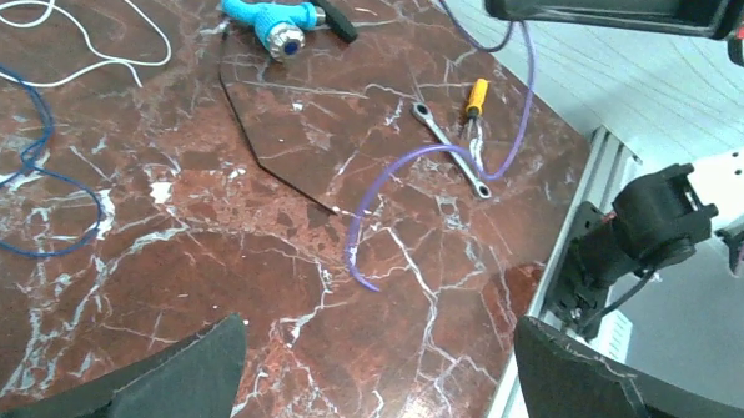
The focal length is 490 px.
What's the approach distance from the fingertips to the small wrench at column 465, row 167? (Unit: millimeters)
353
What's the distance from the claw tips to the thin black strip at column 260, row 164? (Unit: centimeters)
31.6
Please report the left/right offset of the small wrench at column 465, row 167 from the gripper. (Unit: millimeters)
right 101
